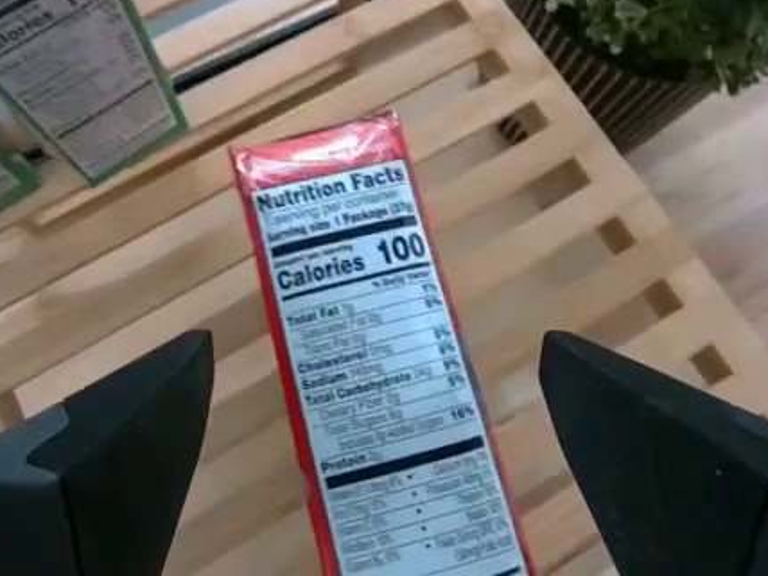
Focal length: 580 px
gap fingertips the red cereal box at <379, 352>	1.7 cm
